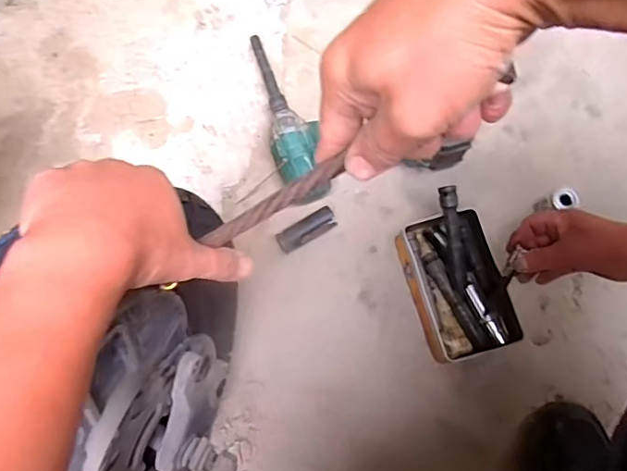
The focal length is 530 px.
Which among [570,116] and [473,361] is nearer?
[473,361]

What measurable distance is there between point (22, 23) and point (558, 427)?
2.850 ft

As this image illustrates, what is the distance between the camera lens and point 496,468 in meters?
0.61

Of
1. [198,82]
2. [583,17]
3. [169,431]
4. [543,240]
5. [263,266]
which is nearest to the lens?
[583,17]

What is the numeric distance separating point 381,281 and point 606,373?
0.29 metres

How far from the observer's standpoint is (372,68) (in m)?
0.21

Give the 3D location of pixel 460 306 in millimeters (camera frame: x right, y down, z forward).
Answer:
(179, 87, 646)

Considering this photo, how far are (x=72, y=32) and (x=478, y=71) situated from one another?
708 mm

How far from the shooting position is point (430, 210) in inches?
27.56

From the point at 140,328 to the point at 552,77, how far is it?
639 millimetres

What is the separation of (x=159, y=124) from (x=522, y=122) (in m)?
0.50

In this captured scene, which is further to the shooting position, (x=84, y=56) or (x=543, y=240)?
(x=84, y=56)

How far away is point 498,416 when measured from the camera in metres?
0.63

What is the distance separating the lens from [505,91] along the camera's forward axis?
8.95 inches

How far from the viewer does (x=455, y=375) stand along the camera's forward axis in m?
0.64

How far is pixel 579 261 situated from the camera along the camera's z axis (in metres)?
0.54

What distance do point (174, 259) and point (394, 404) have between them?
1.377 feet

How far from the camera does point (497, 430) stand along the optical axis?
62.6 centimetres

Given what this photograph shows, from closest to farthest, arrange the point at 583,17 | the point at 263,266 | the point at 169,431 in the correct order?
the point at 583,17 < the point at 169,431 < the point at 263,266

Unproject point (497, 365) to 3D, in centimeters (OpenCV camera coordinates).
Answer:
(22.4, 15.9, 64.7)

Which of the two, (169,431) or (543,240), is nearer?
(169,431)

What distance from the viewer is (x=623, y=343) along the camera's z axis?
25.73 inches

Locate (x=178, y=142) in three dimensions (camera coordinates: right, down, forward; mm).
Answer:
(-182, -124, 703)
